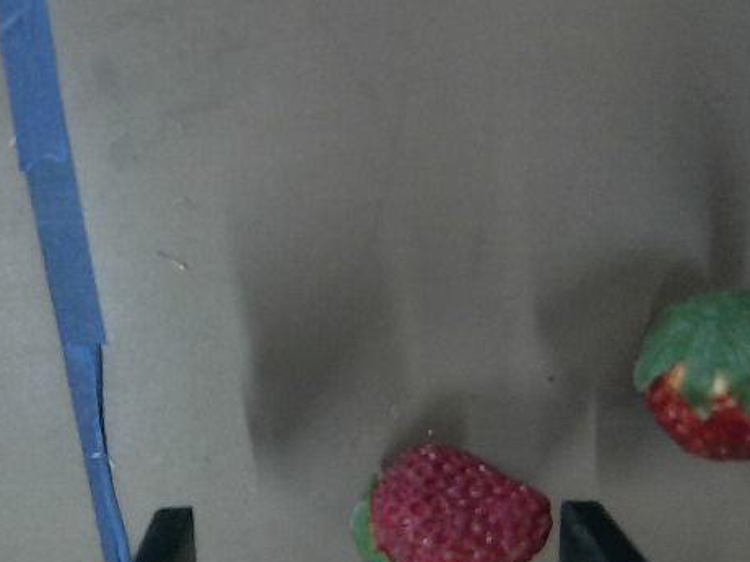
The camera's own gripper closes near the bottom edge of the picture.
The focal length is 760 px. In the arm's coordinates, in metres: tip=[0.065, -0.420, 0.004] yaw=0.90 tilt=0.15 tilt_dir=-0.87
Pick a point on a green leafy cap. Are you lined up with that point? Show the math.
Green leafy cap: at (729, 334)
Where the gripper would land: (375, 535)
Gap right in the image ≈ 0.063 m
Gap up in the image ≈ 0.048 m
Image right, in the arm's axes = (cos(yaw), sin(yaw)) = (cos(0.90), sin(0.90)) = (0.622, 0.783)
Image up, in the arm's axes = (-sin(yaw), cos(yaw)) = (-0.783, 0.622)
Move = gap right × image right + gap up × image up = 0.063 × (0.622, 0.783) + 0.048 × (-0.783, 0.622) = (0.002, 0.079) m
Goal = tip + move = (0.065, -0.420) + (0.002, 0.079) = (0.067, -0.341) m
Distance to move = √(0.002² + 0.079²) = 0.079 m
Lined up (within 0.02 m)? 0.079 ≥ 0.02, so no
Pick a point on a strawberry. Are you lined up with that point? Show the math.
Strawberry: at (729, 373)
Where the gripper would land: (375, 535)
Gap right in the image ≈ 0.062 m
Gap up in the image ≈ 0.043 m
Image right, in the arm's axes = (cos(yaw), sin(yaw)) = (cos(0.90), sin(0.90)) = (0.622, 0.783)
Image up, in the arm's axes = (-sin(yaw), cos(yaw)) = (-0.783, 0.622)
Move = gap right × image right + gap up × image up = 0.062 × (0.622, 0.783) + 0.043 × (-0.783, 0.622) = (0.005, 0.075) m
Goal = tip + move = (0.065, -0.420) + (0.005, 0.075) = (0.070, -0.345) m
Distance to move = √(0.005² + 0.075²) = 0.075 m
Lined up (within 0.02 m)? 0.075 ≥ 0.02, so no
